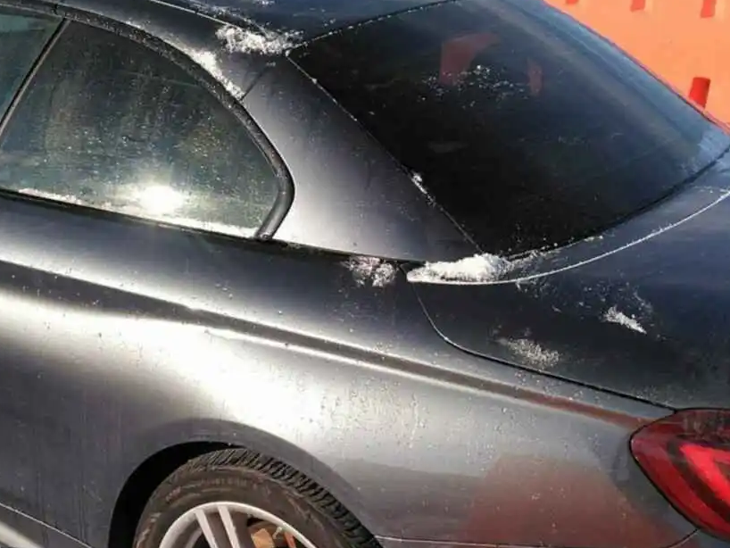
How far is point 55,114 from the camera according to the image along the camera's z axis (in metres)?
2.79

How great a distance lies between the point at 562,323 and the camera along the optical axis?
218cm

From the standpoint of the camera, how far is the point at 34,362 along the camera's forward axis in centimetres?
262

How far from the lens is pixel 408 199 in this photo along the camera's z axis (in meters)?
2.40

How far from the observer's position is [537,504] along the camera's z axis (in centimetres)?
207

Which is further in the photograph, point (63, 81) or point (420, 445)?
point (63, 81)

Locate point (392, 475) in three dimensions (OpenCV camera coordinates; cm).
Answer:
(5, 37, 217)

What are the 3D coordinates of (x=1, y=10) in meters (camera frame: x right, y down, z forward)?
(-0.95, -0.69, 3.01)

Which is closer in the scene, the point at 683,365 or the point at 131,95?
the point at 683,365

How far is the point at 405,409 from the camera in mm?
2180

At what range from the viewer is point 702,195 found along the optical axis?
2.77 meters

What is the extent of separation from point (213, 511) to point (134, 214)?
68cm

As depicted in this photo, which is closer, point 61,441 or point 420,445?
point 420,445

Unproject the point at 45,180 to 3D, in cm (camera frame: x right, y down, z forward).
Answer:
(-76, -22, 275)

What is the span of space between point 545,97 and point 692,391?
1.03 m

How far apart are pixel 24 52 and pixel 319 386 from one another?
1274 millimetres

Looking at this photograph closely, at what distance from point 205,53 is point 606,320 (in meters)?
1.08

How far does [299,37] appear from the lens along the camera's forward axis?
267cm

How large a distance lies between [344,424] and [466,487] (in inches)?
10.1

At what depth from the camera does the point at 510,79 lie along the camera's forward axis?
2855mm

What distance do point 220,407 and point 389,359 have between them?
1.22ft
